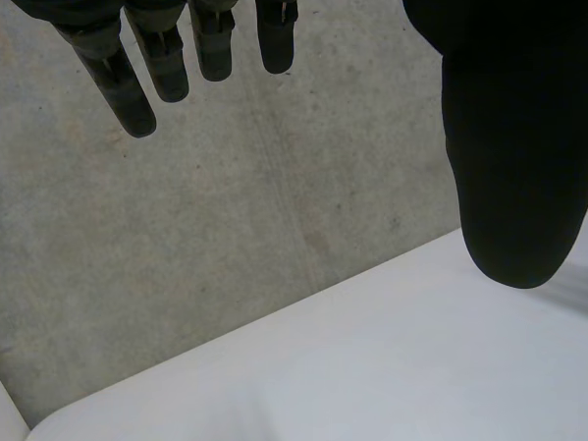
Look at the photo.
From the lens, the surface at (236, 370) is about 62 centimeters away.
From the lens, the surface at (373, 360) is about 56 centimeters away.
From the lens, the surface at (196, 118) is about 67 centimeters away.
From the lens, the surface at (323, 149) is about 76 centimeters away.
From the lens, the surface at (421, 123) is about 82 centimeters away.
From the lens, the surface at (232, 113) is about 69 centimeters away.
